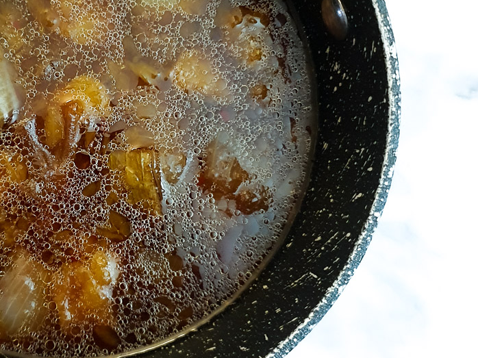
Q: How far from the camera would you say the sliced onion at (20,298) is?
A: Approx. 28.9 cm.
